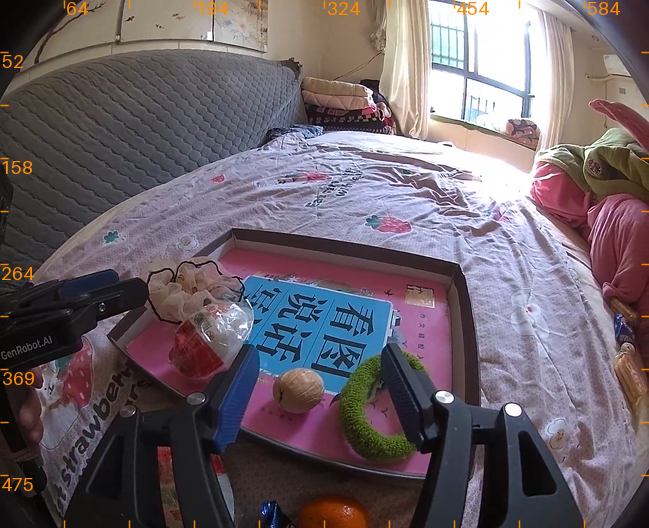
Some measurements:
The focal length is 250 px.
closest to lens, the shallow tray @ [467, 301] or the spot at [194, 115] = shallow tray @ [467, 301]
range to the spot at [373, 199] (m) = 0.459
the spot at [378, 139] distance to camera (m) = 1.176
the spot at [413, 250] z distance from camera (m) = 0.332
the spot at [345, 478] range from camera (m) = 0.120
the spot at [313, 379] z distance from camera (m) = 0.150
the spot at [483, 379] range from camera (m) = 0.172
